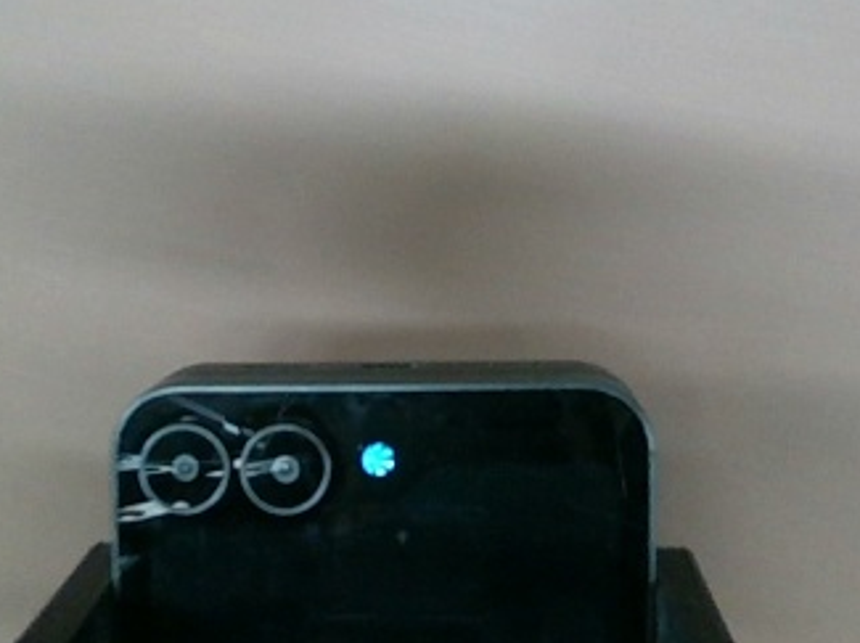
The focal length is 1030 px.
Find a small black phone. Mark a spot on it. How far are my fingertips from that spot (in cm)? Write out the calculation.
Where the fingertips would meet: at (391, 584), depth ~ 16.4 cm
Small black phone: at (385, 567), depth ~ 13.1 cm
Ahead = object depth - fingertip depth = 13.1 - 16.4 = -3.3 cm
Right of the fingertips ~ 0.1 cm
Down from the fingertips ~ -1.5 cm
Distance = sqrt(ahead**2 + right**2 + down**2) = sqrt((-3.3)**2 + 0.1**2 + (-1.5)**2) = 3.6 cm
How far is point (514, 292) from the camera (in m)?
0.204
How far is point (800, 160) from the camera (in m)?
0.197
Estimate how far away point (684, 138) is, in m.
0.197
